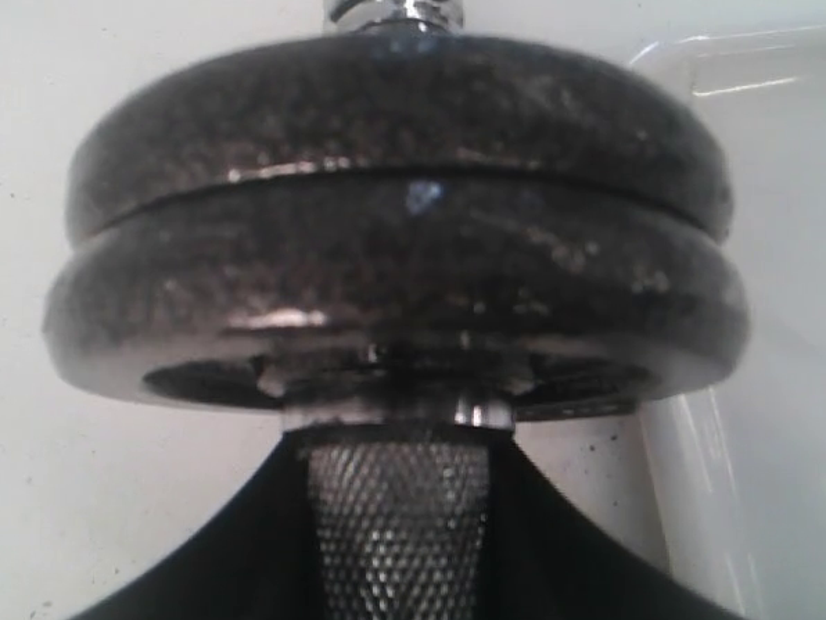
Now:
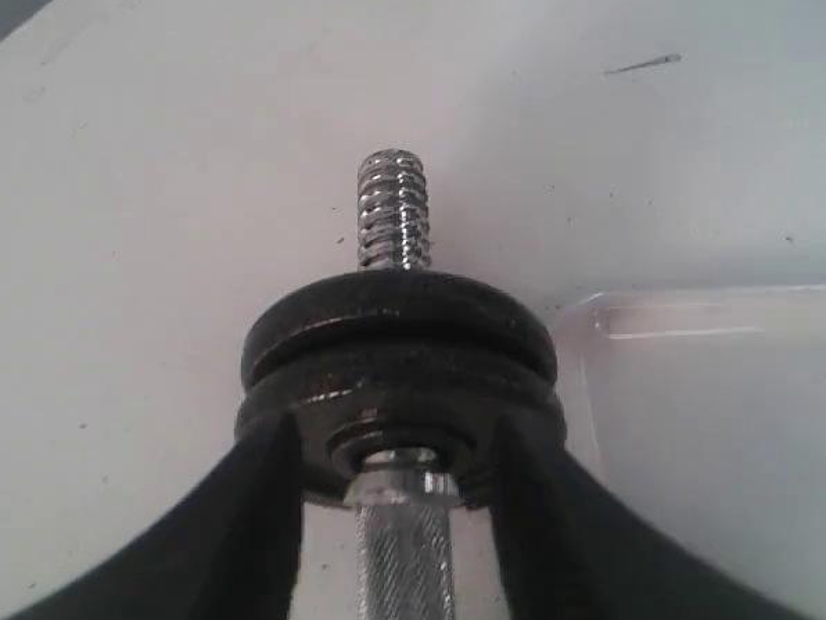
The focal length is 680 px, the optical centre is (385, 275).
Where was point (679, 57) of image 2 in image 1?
out of view
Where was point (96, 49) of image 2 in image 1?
out of view
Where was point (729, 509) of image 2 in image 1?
out of view
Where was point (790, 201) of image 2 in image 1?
out of view
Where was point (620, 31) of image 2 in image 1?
out of view
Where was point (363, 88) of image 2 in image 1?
out of view
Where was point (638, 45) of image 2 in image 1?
out of view
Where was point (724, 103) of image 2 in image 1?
out of view
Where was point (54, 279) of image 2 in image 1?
out of view
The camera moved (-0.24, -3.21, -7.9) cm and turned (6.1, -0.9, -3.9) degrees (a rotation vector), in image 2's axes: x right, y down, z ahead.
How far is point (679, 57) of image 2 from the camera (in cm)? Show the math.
Match in image 1: out of view, so can't triangulate
Depth by eye ≈ 31.8 cm
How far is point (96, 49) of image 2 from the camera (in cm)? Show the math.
Match in image 1: out of view, so can't triangulate
Depth by eye ≈ 35.3 cm
